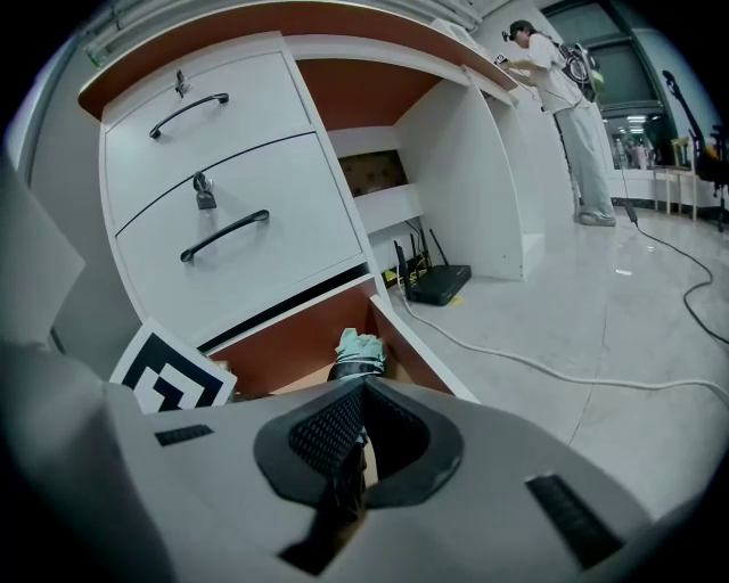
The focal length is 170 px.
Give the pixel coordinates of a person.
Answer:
(570, 103)

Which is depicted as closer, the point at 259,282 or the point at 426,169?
the point at 259,282

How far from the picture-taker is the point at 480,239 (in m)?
0.526

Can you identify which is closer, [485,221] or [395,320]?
[395,320]

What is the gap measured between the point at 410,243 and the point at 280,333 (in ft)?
2.401

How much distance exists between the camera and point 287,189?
17.3 centimetres

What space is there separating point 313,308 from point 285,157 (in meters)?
0.190

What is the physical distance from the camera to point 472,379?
0.883ft

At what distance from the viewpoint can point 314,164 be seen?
0.582 ft

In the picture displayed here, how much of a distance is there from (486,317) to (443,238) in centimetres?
39.9

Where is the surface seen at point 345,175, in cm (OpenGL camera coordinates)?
(-9.0, 53.6, -69.6)

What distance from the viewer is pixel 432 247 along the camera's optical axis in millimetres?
740

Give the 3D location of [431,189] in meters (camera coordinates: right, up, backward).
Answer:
(0.263, 0.412, -0.601)

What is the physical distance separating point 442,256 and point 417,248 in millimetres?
145

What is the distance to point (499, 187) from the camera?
38.2 centimetres

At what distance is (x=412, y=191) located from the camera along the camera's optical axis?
669 mm

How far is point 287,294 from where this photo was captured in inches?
7.76

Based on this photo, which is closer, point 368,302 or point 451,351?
point 368,302
